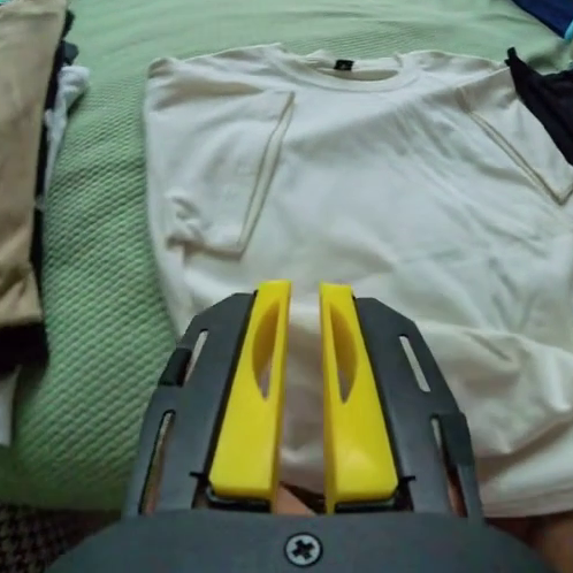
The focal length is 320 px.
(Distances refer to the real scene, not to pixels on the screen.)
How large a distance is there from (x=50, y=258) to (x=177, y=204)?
122mm

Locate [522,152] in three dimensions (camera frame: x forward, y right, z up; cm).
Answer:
(30.8, 28.3, 16.8)

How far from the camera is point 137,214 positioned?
0.815 ft

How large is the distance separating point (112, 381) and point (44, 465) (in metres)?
0.095

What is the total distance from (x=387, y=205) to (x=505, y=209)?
0.130m

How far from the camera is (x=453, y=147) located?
0.993 ft

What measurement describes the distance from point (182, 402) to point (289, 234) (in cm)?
18.5

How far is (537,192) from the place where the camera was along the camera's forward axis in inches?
11.29

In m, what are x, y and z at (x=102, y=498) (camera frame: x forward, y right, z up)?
(0.197, -0.148, -0.163)

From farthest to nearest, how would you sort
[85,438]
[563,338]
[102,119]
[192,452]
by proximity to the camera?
[102,119] > [563,338] > [85,438] > [192,452]

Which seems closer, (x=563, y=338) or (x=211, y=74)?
(x=563, y=338)

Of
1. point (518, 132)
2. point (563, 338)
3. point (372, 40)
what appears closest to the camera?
point (563, 338)

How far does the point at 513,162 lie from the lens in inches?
11.87

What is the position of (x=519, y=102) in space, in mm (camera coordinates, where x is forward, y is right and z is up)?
(346, 327, 271)

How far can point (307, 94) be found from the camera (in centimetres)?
31.6

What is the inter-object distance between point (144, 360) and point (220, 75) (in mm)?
300

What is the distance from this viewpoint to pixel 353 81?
0.330 meters

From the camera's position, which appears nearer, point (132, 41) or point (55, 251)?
point (55, 251)

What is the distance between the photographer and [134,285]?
226 millimetres

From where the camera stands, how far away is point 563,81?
0.399 metres

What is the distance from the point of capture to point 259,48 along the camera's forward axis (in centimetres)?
33.7

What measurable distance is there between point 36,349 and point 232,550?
22.7cm

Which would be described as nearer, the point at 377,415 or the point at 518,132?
the point at 377,415
